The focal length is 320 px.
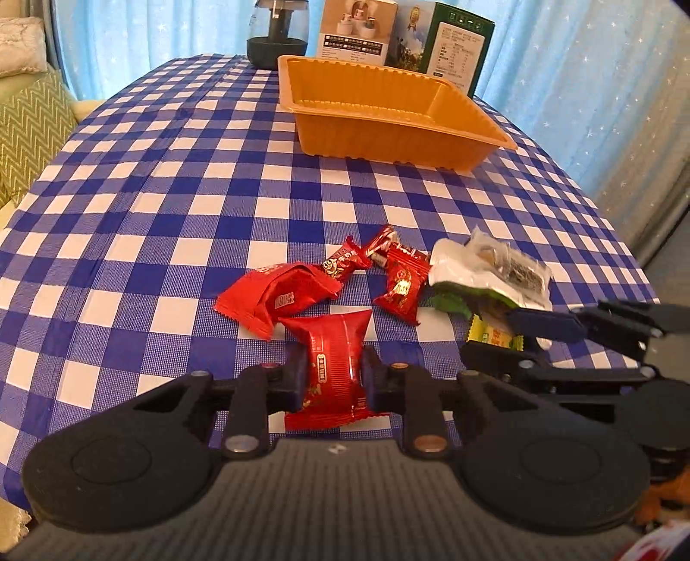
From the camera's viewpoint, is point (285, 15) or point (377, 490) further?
point (285, 15)

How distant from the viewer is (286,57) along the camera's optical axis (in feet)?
1.239

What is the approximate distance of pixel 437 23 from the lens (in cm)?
40.2

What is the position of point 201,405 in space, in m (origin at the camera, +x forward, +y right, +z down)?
(0.078, -0.037, 0.036)

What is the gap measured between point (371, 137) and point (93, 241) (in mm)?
278

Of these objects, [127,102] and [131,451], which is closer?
[131,451]

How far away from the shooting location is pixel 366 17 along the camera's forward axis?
455 mm

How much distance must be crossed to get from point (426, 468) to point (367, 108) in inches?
19.09

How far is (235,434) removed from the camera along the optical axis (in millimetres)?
62

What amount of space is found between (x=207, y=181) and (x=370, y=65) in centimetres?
31.2

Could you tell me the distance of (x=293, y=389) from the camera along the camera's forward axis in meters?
0.094

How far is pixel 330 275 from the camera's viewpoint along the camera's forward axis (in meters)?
0.209

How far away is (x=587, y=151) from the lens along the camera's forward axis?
0.775 m

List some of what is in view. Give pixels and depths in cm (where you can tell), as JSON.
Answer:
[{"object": "dark jar", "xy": [278, 39], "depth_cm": 52.5}, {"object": "green box", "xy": [457, 47], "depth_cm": 43.7}, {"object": "white box", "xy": [353, 30], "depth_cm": 47.8}, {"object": "red snack packet", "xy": [334, 366], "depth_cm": 13.6}, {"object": "clear packet", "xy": [513, 269]}, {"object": "empty orange tray", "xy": [387, 142], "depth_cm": 31.7}]

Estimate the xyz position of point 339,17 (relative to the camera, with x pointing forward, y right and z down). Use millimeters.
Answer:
(457, 5, -473)

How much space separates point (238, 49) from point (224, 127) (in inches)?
27.00

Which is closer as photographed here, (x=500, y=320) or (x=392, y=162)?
(x=500, y=320)

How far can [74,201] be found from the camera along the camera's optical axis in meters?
0.230
